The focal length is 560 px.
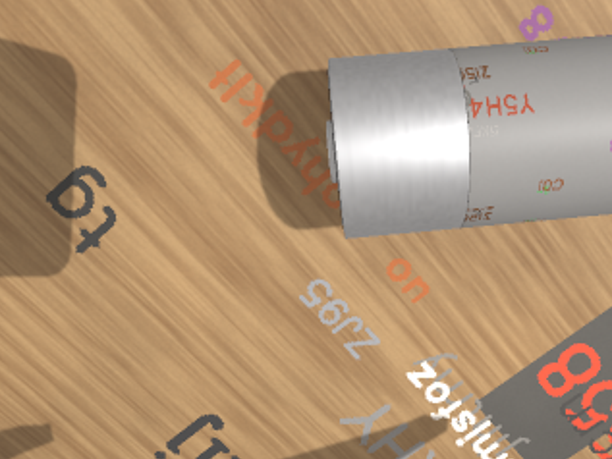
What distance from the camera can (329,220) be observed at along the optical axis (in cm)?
12.6

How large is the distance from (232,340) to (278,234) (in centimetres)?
2.9

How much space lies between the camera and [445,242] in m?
0.126

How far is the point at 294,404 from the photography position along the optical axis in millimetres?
139

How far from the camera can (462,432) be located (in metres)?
0.139

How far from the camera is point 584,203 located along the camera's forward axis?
0.305 ft

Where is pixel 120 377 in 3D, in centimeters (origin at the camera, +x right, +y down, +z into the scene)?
(-4.4, 3.6, 14.0)

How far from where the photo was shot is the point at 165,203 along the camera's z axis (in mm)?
127

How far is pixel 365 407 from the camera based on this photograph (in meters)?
0.139

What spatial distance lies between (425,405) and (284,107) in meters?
0.081

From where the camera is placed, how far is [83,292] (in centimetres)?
13.4

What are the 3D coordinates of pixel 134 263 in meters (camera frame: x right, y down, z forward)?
(-0.038, 0.008, 0.132)
